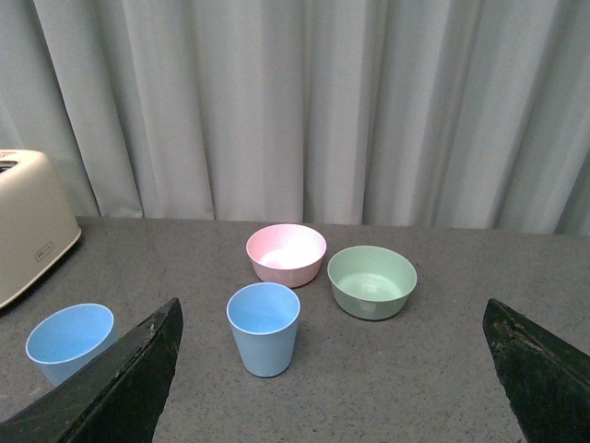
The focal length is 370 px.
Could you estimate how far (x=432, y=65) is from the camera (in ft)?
1.838

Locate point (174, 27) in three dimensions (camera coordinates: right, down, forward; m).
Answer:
(-0.177, -0.291, 0.533)

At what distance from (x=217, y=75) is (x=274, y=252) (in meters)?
0.300

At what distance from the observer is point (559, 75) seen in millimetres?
577

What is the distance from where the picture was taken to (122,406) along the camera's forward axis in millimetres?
71

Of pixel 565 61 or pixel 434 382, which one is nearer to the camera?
pixel 434 382

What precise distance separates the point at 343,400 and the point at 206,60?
0.522m

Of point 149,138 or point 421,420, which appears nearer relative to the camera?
point 421,420

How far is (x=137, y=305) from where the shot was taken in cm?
51.2

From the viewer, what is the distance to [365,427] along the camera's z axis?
360 mm

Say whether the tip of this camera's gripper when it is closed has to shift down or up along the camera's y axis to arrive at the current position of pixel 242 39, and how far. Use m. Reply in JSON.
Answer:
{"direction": "up", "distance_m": 0.300}

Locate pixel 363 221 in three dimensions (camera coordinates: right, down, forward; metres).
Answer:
(0.137, -0.010, 0.741)

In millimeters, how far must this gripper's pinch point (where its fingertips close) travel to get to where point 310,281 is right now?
458

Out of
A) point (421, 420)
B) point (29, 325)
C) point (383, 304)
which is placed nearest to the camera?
point (421, 420)

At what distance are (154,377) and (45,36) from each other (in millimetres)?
651

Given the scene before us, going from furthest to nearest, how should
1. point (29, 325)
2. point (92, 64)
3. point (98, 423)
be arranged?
point (92, 64)
point (29, 325)
point (98, 423)

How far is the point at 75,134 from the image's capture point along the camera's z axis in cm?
64.3

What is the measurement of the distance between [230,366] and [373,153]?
44.2cm

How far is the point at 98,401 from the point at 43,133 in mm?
716

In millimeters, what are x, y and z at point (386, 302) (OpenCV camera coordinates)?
(111, 93, 448)

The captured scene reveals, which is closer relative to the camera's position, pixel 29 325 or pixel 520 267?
pixel 29 325

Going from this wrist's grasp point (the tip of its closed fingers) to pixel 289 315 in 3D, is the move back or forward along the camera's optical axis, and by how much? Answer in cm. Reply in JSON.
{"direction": "forward", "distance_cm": 32.1}

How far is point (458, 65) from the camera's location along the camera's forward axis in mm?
589

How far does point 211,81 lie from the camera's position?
59.4cm

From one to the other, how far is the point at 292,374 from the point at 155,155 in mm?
438

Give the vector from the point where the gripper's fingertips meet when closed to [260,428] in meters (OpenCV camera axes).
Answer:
(-0.043, 0.177, 0.259)

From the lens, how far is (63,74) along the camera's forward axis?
1.828 ft
